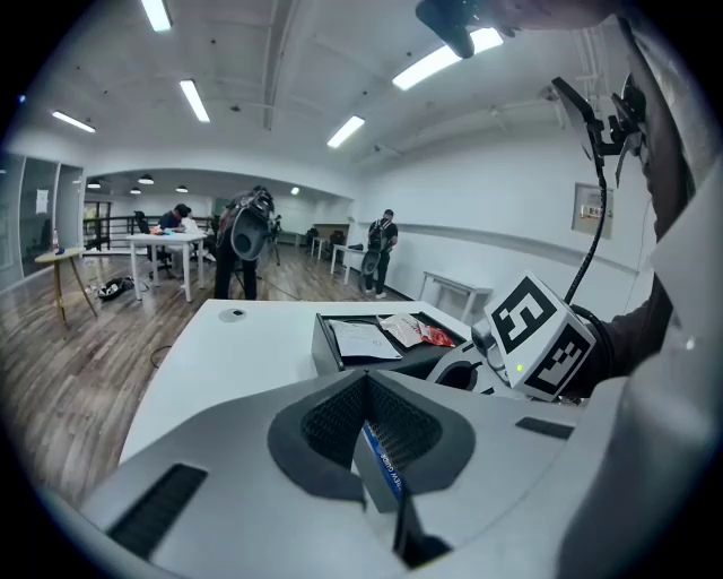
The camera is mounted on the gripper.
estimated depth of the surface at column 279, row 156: 3.19 m
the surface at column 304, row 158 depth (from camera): 3.47 m
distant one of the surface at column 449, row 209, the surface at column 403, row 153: The surface at column 403, row 153
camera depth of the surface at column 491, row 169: 1.70 m
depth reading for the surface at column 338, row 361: 0.17 m
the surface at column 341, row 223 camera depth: 5.02 m
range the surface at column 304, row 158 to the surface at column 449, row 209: 3.55 m
